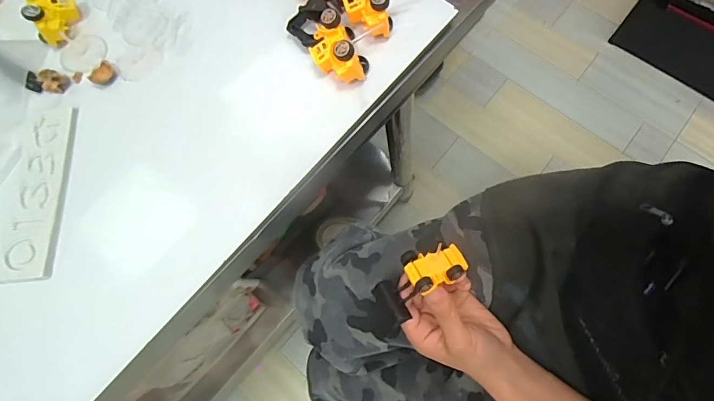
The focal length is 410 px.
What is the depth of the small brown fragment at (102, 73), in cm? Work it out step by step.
Opposite edges: (92, 83), (113, 65)
Physical size ≈ 2.3 cm
Size in pixels = √((113 − 92)² + (83 − 65)²) = 28 px
Distance = focal length × physical size ÷ size in pixels = 410 × 2.3 ÷ 28 = 33.7 cm
